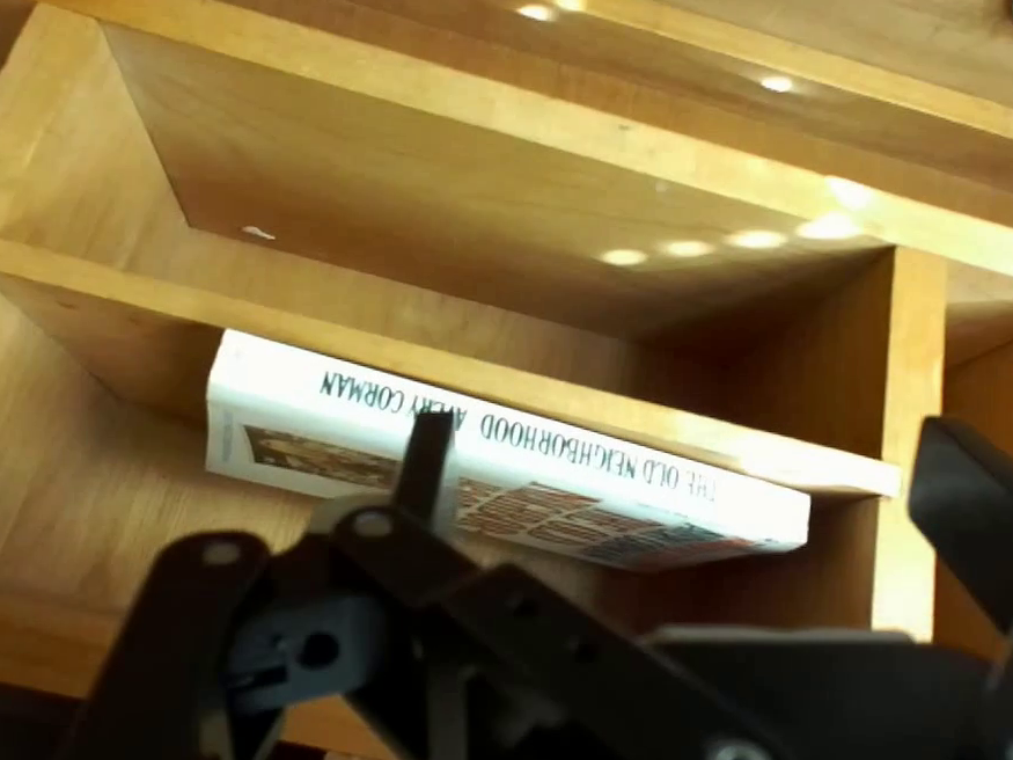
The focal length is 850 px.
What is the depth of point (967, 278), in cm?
28.6
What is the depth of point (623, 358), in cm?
39.8
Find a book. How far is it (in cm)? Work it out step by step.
Pixel: (578, 494)
Edge pixels: (207, 396), (783, 550)
Apparent span = √((783 − 207)² + (550 − 396)²) = 596 px
Real span ≈ 17.6 cm
Distance = focal length × real span ÷ apparent span = 850 × 17.6 ÷ 596 = 25.1 cm
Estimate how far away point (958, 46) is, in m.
0.403
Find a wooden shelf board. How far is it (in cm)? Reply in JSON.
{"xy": [136, 326], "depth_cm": 24.2}
